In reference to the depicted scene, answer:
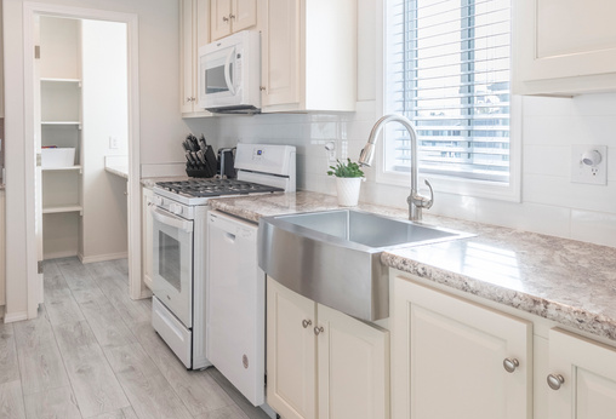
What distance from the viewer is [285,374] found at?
2.20 m

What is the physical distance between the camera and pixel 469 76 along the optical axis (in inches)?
81.4

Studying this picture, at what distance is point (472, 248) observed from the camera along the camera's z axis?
1608 millimetres

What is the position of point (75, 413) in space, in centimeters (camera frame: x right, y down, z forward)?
(-103, 89, 251)

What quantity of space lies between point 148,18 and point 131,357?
2390 millimetres

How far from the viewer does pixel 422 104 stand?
231 centimetres

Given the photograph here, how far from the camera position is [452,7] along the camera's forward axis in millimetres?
2094

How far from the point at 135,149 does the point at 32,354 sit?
1.51m

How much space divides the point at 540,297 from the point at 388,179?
4.47ft

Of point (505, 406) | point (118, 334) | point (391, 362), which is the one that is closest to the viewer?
point (505, 406)

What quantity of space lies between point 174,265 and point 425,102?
1.65m

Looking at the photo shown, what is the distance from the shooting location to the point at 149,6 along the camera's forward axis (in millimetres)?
3837

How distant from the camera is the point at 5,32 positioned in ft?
11.0

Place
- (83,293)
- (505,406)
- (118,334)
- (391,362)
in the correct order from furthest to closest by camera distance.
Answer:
(83,293), (118,334), (391,362), (505,406)

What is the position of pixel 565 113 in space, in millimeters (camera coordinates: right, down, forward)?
(833, -317, 1660)

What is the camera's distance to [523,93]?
1449mm

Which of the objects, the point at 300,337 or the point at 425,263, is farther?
the point at 300,337

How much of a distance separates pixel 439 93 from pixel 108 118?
370 centimetres

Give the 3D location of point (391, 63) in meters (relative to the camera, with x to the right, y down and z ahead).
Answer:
(0.39, -0.69, 2.40)

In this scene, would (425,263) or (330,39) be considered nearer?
(425,263)

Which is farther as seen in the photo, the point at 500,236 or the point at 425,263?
the point at 500,236

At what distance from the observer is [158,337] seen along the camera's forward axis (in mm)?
3320

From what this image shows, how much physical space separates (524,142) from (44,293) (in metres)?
3.76
